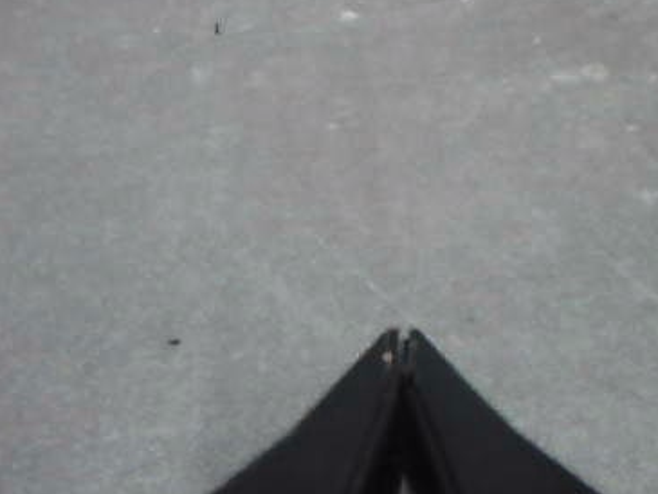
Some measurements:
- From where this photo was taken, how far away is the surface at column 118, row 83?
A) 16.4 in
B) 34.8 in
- A) 16.4 in
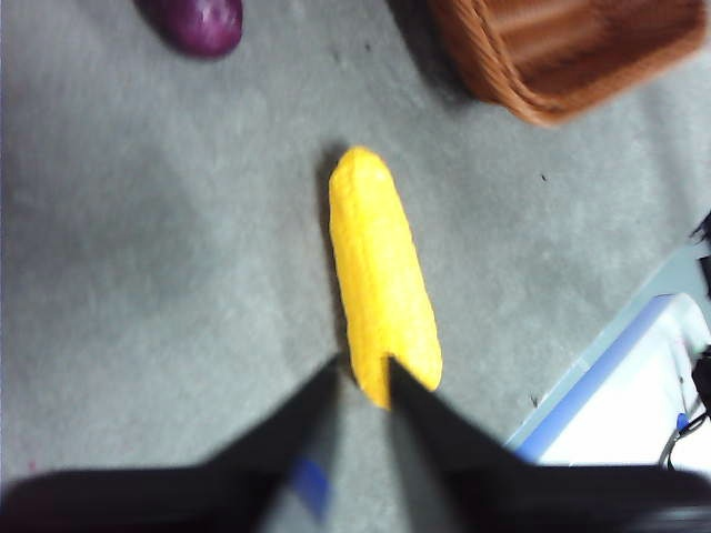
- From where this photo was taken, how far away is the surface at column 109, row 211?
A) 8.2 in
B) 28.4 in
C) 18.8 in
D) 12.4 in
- A) 8.2 in
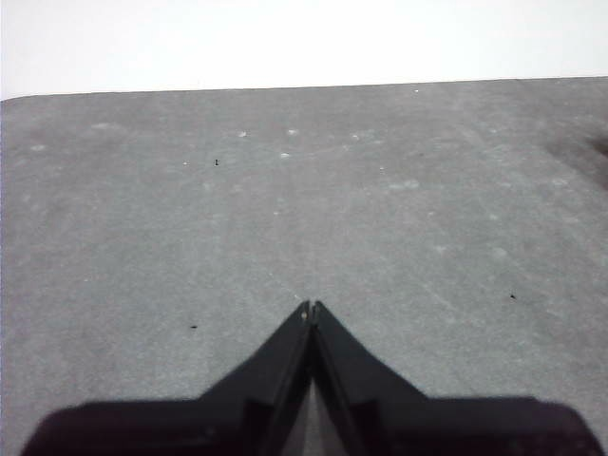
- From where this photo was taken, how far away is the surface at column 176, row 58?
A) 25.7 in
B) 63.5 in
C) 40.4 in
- A) 25.7 in
